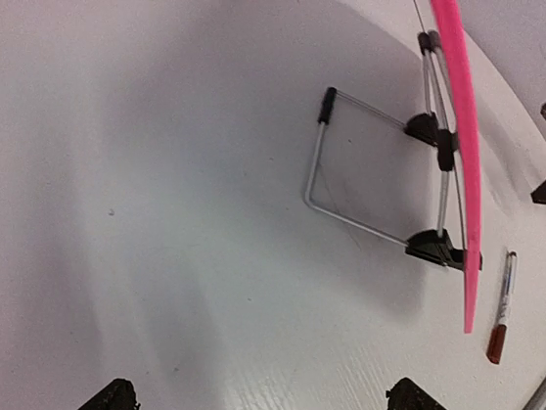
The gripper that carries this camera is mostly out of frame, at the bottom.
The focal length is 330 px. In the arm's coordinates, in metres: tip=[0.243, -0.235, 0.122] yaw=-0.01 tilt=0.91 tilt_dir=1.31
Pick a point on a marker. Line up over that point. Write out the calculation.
Marker: pixel (496, 341)
Spot straight below the gripper: (209, 382)
Gap right in the picture ≈ 0.279 m
Gap up in the picture ≈ 0.015 m
Picture right, in the arm's axes = (cos(yaw), sin(yaw)) = (cos(-0.01), sin(-0.01)) = (1.000, -0.010)
Picture up, in the arm's axes = (-sin(yaw), cos(yaw)) = (0.010, 1.000)
Move = gap right × picture right + gap up × picture up = 0.279 × (1.000, -0.010) + 0.015 × (0.010, 1.000) = (0.279, 0.012) m
Goal = tip + move = (0.243, -0.235) + (0.279, 0.012) = (0.522, -0.223) m
Distance to move = √(0.279² + 0.012²) = 0.279 m
Already lined up (within 0.02 m)? 0.279 ≥ 0.02, so no
